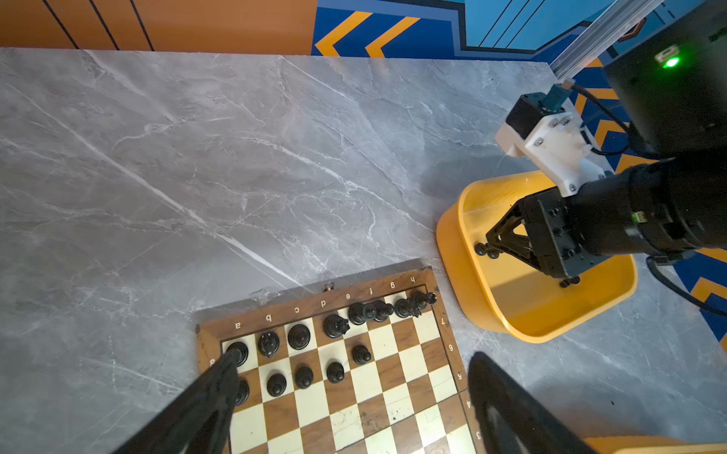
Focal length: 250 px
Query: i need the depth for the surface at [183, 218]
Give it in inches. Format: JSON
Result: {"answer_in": 9.9}
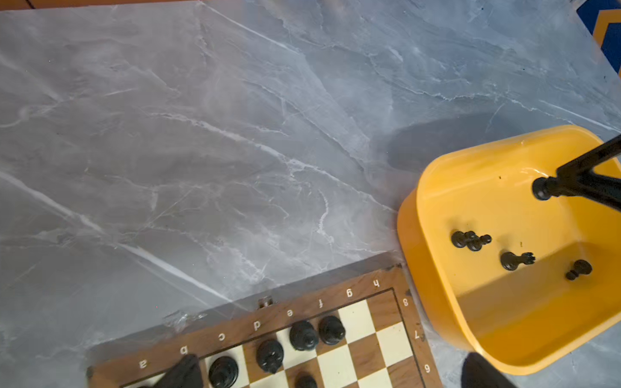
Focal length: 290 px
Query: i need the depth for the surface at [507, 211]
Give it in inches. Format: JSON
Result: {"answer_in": 11.9}
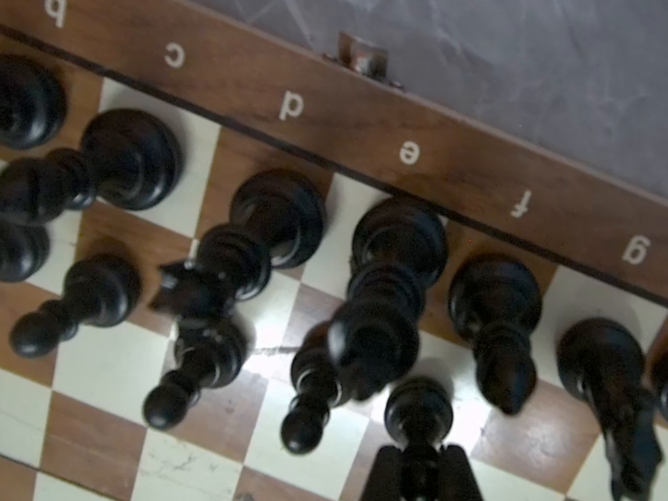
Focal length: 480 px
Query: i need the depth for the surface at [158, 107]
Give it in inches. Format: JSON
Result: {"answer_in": 4.2}
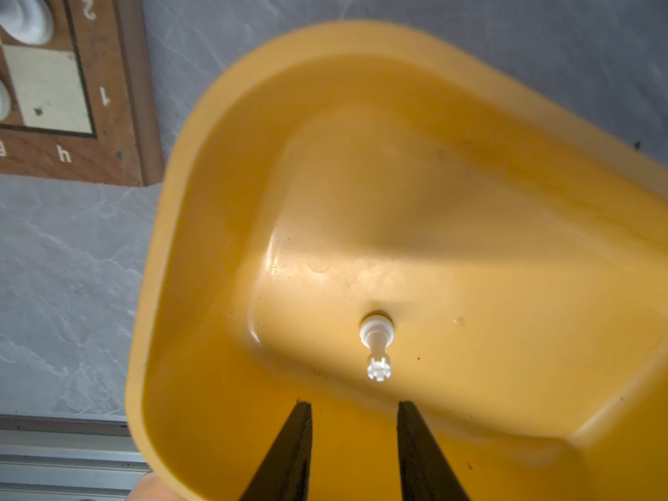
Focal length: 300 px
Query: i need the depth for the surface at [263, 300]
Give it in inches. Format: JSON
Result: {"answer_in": 6.2}
